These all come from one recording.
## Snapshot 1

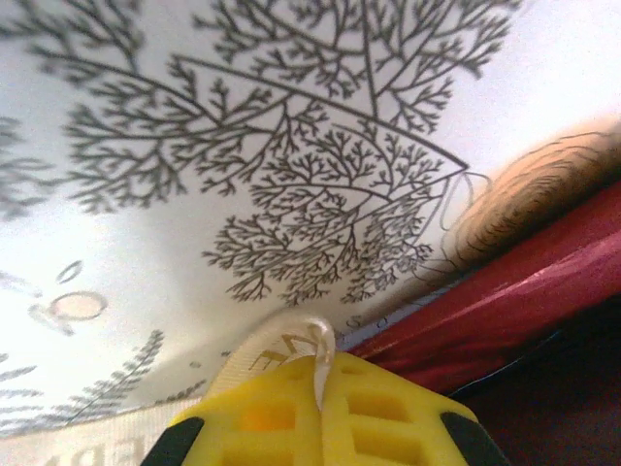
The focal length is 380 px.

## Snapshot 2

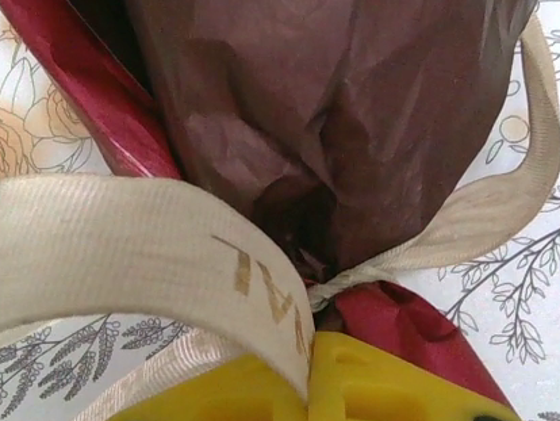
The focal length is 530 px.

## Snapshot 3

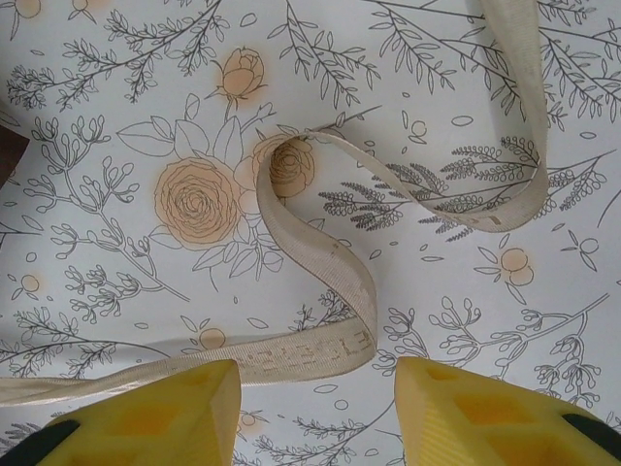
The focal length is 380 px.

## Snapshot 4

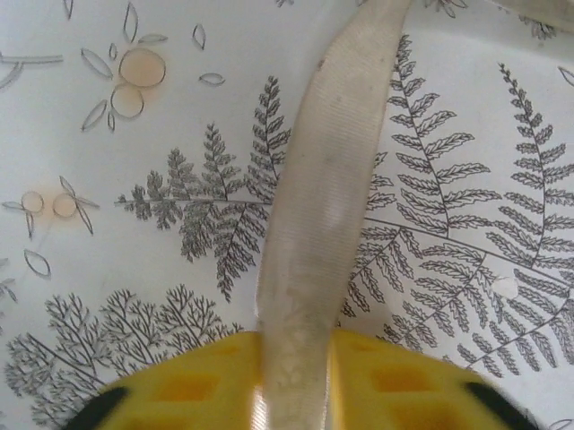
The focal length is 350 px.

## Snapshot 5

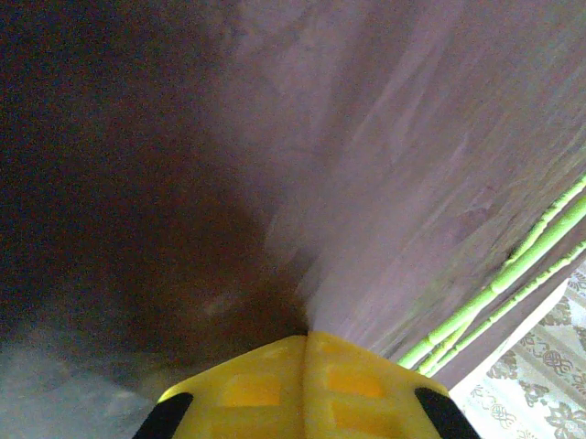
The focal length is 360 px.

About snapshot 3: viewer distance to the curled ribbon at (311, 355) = 18 centimeters
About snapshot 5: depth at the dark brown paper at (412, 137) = 7 centimeters
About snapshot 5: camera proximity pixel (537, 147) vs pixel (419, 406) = Pixel (419, 406)
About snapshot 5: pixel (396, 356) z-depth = 18 centimeters
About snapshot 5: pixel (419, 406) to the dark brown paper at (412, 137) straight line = 5 centimeters
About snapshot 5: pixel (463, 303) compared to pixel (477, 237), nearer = Pixel (477, 237)
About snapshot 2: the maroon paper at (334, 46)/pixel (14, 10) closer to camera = The maroon paper at (334, 46)
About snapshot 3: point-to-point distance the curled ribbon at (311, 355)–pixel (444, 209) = 9 centimeters
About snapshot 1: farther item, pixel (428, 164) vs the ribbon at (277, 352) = The ribbon at (277, 352)
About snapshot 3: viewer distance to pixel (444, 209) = 16 centimeters
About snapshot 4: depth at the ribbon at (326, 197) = 10 centimeters
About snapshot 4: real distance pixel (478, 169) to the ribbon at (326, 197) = 4 centimeters
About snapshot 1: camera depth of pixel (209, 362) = 9 centimeters
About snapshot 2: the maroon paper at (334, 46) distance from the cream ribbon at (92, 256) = 5 centimeters
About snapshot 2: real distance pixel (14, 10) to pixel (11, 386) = 11 centimeters
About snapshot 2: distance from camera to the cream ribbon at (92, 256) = 6 centimeters
